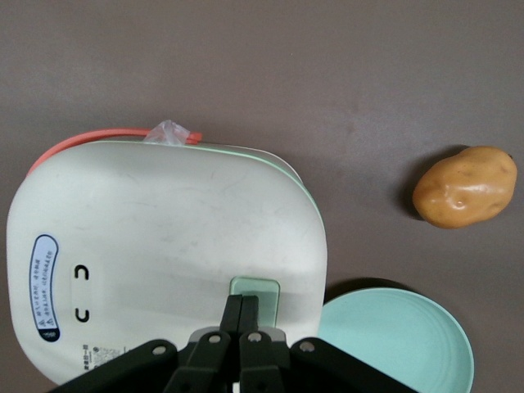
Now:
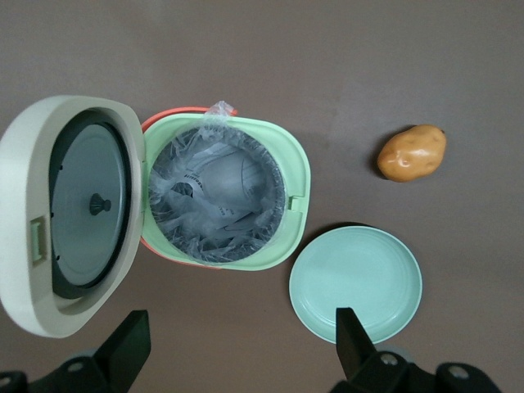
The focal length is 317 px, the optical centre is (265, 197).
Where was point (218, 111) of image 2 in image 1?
[164, 137]
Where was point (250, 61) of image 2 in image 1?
[229, 55]
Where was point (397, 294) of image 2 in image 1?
[435, 375]
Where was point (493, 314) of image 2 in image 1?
out of view
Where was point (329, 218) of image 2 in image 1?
[342, 273]
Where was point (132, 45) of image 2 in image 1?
[60, 31]
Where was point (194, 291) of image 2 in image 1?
hidden
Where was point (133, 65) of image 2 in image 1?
[63, 61]
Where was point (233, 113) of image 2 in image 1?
[192, 138]
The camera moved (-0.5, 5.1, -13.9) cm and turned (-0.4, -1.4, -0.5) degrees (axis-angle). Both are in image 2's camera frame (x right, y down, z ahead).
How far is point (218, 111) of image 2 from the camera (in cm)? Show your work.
In image 1: (164, 137)
Lens distortion: small
With the camera's turn undone = (164, 137) rotated by (0.4, 1.4, 0.5) degrees = (173, 134)
Disparity in x = 173 - 218 = -45 px
Pixels from centre = 173 - 265 = -92 px
Depth = (focal length * move right - pixels from centre * move ahead) / disparity = (317 * (-0.5) - (-92) * (-13.9)) / (-45) = (-158.5 - 1278.8) / (-45) = -1437.3 / (-45) = 31.9 cm
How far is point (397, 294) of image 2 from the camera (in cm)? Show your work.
In image 1: (435, 375)
Lens distortion: small
With the camera's turn undone = (435, 375) rotated by (0.4, 1.4, 0.5) degrees = (443, 376)
Disparity in y = 376 - 294 = 82 px
Pixels from centre = 376 - 197 = 179 px
Depth = (focal length * move down - pixels from centre * move ahead) / disparity = (317 * 5.1 - 179 * (-13.9)) / 82 = (1616.7 - (-2488.1)) / 82 = 4104.8 / 82 = 50.1 cm
